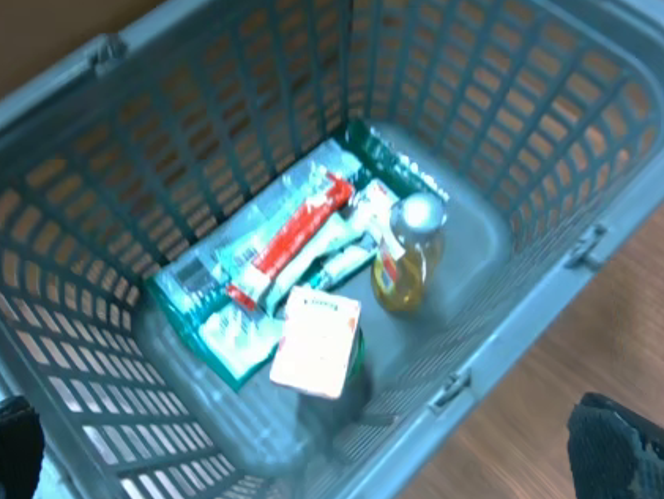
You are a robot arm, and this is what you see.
Q1. Which of the point at (264, 310) or the point at (190, 495) is the shorter distance from the camera?
A1. That would be the point at (190, 495).

Q2. Which of the point at (404, 155) or the point at (262, 381) is the shorter distance from the camera?
A2. That would be the point at (262, 381).

Q3. Which of the point at (630, 43) or the point at (581, 130) is the shorter distance from the camera?
A3. That would be the point at (630, 43).

Q4. Along the viewing direction, how far away is the point at (510, 393) (cm)?
A4. I'd estimate 50.0 cm.

